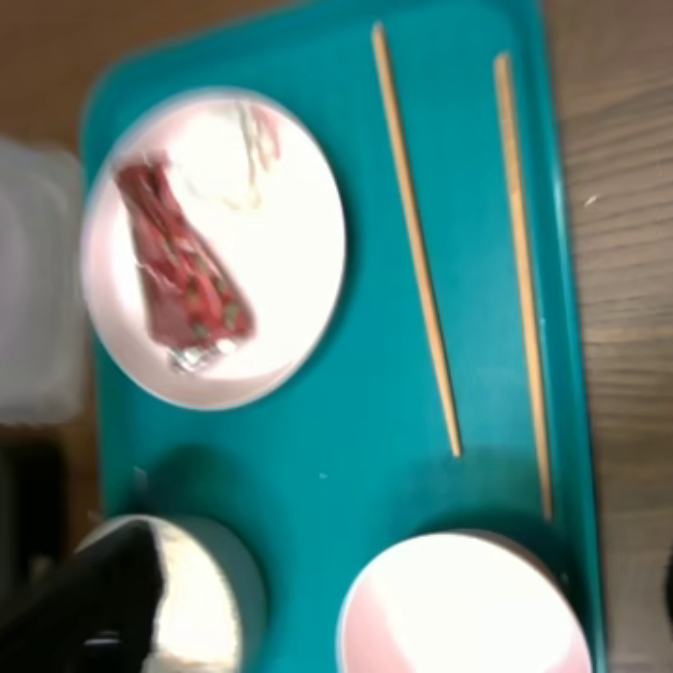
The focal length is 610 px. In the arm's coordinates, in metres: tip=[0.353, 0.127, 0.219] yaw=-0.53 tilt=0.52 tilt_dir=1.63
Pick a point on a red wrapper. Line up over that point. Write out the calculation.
Red wrapper: pixel (199, 315)
Where the gripper would land: (548, 402)
Error right in the image ≈ -0.200 m
Error up in the image ≈ 0.045 m
Image right, in the arm's axes = (cos(yaw), sin(yaw)) = (cos(-0.53), sin(-0.53)) = (0.863, -0.506)
Image up, in the arm's axes = (-sin(yaw), cos(yaw)) = (0.506, 0.863)
Move = error right × image right + error up × image up = -0.200 × (0.863, -0.506) + 0.045 × (0.506, 0.863) = (-0.150, 0.140) m
Goal = tip + move = (0.353, 0.127) + (-0.150, 0.140) = (0.203, 0.267) m
Length of the move = √((-0.150)² + 0.140²) = 0.205 m
Lined up already (within 0.02 m)? 0.205 ≥ 0.02, so no
